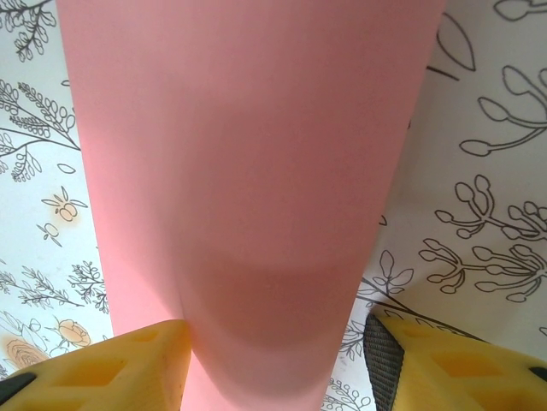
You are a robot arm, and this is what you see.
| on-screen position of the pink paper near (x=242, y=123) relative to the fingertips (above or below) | above |
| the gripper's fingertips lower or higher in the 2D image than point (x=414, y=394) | higher |
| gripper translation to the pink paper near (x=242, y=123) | left 0.8 centimetres, up 5.8 centimetres and back 0.3 centimetres |
